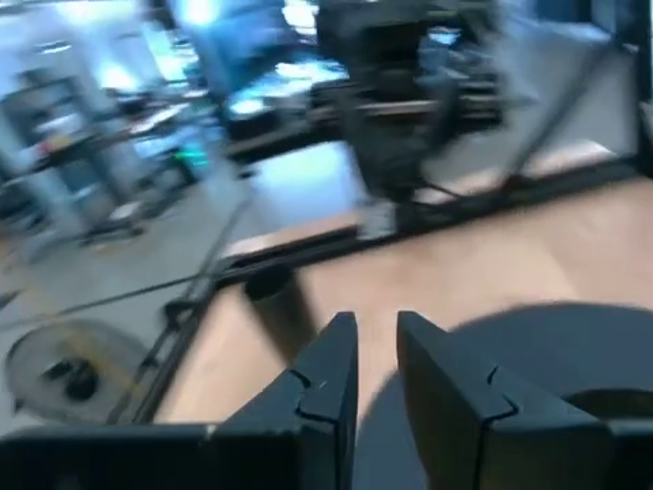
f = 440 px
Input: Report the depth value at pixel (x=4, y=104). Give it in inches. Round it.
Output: 171 in
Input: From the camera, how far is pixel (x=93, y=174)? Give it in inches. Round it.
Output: 190 in
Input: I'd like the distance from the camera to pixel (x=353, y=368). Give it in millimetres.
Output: 78 mm
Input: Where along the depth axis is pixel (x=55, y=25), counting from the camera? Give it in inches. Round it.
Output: 174 in
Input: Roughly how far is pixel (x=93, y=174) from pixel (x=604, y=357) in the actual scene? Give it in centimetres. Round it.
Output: 531 cm
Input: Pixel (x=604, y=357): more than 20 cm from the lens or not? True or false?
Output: true
